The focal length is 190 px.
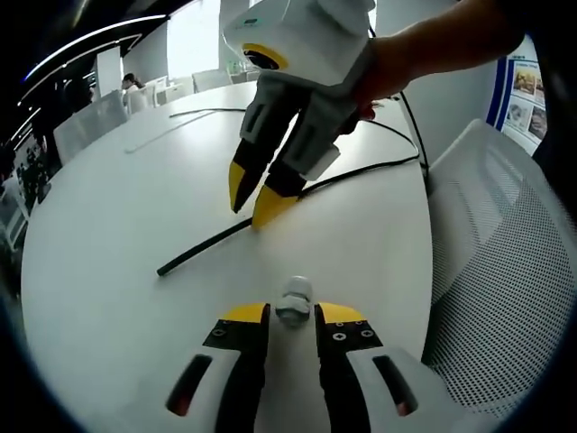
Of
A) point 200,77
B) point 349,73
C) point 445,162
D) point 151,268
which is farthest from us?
point 200,77

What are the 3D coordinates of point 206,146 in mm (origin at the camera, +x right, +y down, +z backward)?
(-160, -133, -312)

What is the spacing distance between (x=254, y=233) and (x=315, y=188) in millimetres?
98

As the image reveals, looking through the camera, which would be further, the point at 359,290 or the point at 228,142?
the point at 228,142

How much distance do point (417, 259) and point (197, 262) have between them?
0.217 meters

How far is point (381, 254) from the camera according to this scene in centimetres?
17.0

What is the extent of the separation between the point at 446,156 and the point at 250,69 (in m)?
3.057

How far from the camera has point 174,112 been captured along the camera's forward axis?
55.9 cm

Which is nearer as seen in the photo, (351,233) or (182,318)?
(182,318)

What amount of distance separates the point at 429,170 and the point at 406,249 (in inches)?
9.53

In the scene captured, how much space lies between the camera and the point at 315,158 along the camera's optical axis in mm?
132

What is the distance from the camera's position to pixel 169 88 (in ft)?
7.493

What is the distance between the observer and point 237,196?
170 millimetres

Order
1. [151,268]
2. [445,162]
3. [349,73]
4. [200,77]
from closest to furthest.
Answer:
[349,73] → [151,268] → [445,162] → [200,77]

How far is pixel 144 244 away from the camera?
15.7 centimetres

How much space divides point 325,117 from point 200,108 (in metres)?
0.657

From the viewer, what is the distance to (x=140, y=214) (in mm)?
185

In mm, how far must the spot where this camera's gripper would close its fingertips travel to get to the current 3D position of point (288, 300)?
8

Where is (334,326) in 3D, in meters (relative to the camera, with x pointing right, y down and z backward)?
(0.021, 0.052, -0.080)

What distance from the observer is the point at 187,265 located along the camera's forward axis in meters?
0.148

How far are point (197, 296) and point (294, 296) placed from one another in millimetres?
79

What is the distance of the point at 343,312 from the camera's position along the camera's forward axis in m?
0.092

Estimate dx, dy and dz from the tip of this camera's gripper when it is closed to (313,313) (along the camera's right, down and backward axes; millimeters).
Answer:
(13, 13, -13)

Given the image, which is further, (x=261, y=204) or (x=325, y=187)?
(x=325, y=187)

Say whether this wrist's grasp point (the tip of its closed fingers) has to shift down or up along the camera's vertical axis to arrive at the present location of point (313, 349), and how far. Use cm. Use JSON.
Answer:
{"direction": "down", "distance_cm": 3.4}

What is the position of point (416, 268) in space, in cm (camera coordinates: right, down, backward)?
(12.7, 5.1, -15.9)

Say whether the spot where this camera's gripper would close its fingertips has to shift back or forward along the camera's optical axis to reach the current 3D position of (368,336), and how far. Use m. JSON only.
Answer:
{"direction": "back", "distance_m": 0.047}
